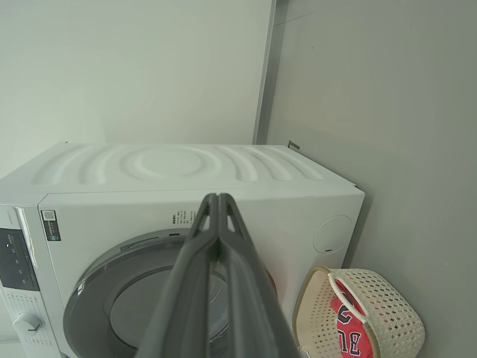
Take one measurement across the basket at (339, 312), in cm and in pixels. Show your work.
Actual size: about 25.5 cm
Endpoints: (294, 312), (415, 312)
Apparent size = 415 - 294 = 121 px
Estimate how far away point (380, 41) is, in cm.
54.8
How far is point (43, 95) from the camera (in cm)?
89.1
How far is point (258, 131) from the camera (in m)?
1.112
